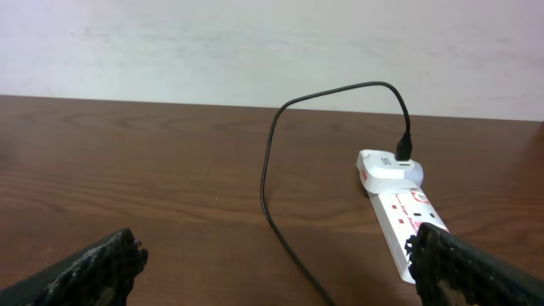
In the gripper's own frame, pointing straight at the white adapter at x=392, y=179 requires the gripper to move down.
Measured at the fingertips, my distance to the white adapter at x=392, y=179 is 10.7 inches.
